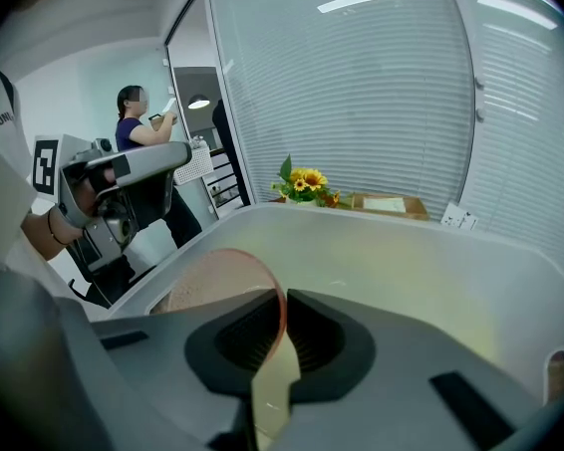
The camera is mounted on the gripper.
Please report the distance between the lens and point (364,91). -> The depth of point (364,91) is 33.0 cm.
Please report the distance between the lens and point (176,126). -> The depth of point (176,126) is 108.4 cm.
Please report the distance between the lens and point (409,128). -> The depth of point (409,128) is 31.5 cm.
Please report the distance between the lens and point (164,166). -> The depth of point (164,166) is 11.5 cm.
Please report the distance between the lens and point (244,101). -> The depth of point (244,101) is 61.2 cm.
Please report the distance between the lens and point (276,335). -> The depth of point (276,335) is 9.9 cm.
